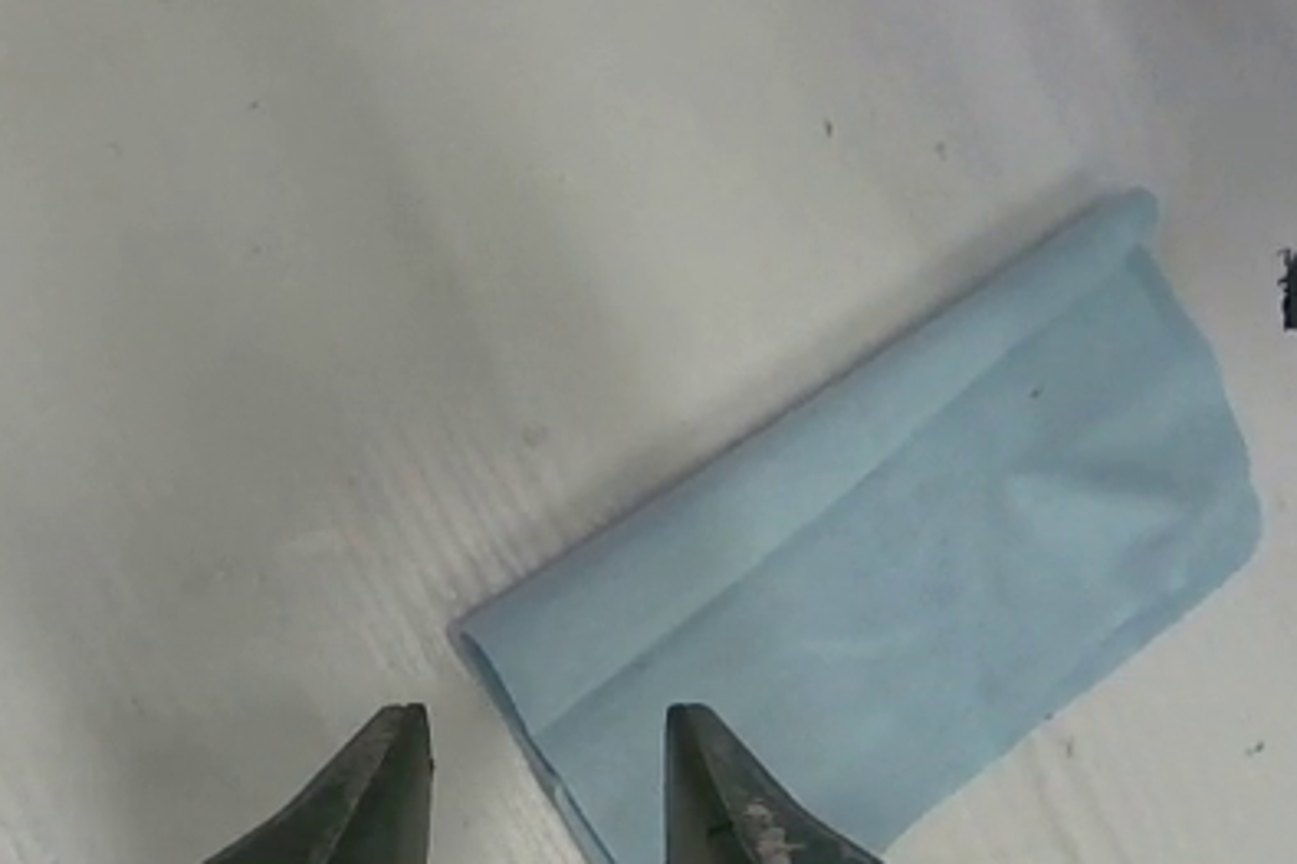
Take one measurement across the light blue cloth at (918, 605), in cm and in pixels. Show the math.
True size ≈ 6.5 cm
Edge pixels: (793, 412), (1010, 745)
Size in the image = √((1010 − 793)² + (745 − 412)²) = 397 px
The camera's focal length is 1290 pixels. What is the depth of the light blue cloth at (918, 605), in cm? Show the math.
Distance from the camera = focal length × true size ÷ size in the image = 1290 × 6.5 ÷ 397 = 21.1 cm
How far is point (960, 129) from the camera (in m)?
0.209
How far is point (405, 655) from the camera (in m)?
0.177
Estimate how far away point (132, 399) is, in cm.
16.7
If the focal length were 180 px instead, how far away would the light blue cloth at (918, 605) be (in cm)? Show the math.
Distance from the camera = focal length × true size ÷ size in the image = 180 × 6.5 ÷ 397 = 2.9 cm
